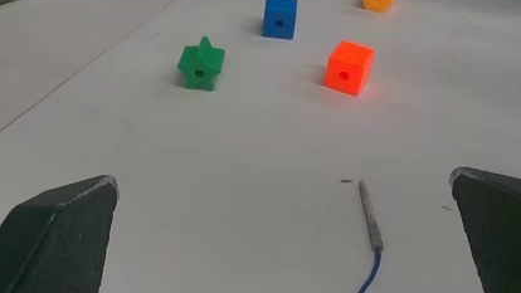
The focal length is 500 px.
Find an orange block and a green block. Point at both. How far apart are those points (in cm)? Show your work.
Orange block: at (350, 62), depth ≈ 37.4 cm
Green block: at (199, 62), depth ≈ 37.1 cm
Difference across the image ≈ 11.3 cm
Depth difference = 37.4 - 37.1 = 0.3 cm
Total distance = √(difference across the image² + depth difference²) = √(11.3² + 0.3²) = 11.3 cm
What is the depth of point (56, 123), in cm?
35.8
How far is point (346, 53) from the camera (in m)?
0.38
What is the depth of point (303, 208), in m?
0.30
